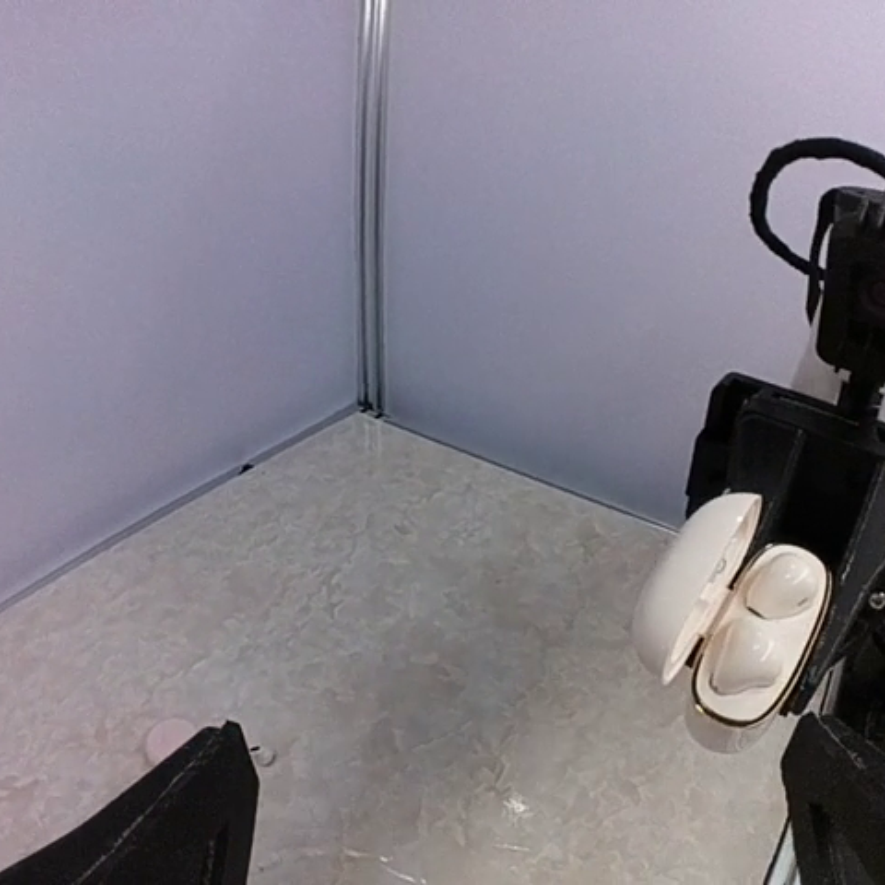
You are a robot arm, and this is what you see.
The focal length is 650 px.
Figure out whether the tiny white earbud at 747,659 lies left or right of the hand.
The answer is right.
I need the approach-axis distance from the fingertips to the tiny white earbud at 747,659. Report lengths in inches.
1.3 inches from the fingertips.
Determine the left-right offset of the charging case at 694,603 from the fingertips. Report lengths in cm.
Roughly 3.9 centimeters right for the charging case at 694,603.
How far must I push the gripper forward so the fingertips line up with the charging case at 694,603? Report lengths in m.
The charging case at 694,603: 0.042 meters.
